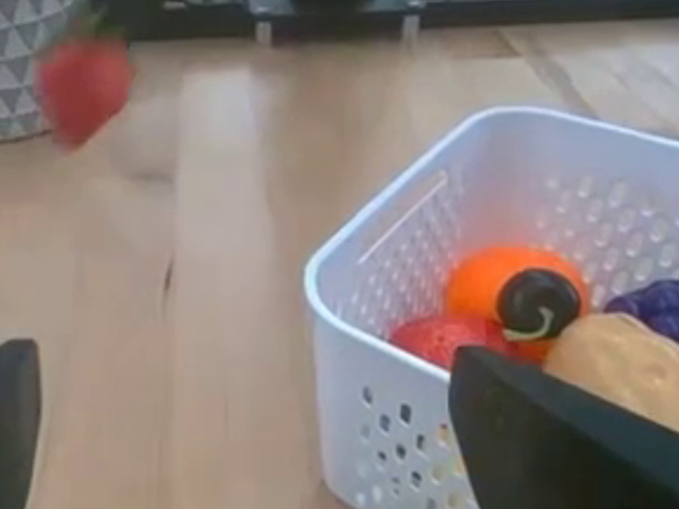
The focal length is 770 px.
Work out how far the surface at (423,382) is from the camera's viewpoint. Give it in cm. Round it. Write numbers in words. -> Twenty centimetres
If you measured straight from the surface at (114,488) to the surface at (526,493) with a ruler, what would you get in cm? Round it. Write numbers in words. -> Twenty centimetres
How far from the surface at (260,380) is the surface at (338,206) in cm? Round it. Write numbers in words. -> Thirteen centimetres
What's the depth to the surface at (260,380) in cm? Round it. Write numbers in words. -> Thirty centimetres
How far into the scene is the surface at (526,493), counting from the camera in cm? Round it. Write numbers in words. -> Nine centimetres
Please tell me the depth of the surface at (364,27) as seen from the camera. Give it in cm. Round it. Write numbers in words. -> Fifty-nine centimetres
